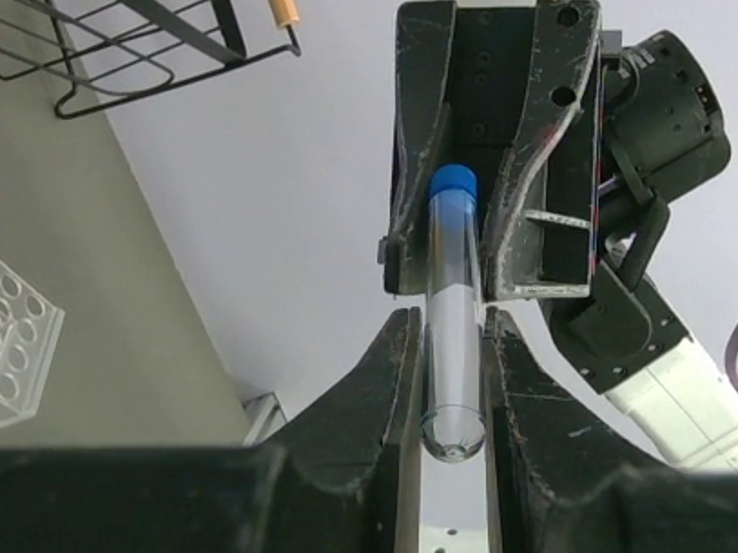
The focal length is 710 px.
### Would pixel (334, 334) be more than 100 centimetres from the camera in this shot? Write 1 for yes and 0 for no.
0

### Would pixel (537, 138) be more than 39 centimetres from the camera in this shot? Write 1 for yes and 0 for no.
0

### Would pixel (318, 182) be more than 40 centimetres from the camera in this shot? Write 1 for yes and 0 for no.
1

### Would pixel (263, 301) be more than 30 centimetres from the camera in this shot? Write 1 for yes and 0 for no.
1

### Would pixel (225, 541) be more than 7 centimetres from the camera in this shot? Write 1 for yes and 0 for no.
0

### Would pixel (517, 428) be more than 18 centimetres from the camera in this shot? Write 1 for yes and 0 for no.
0

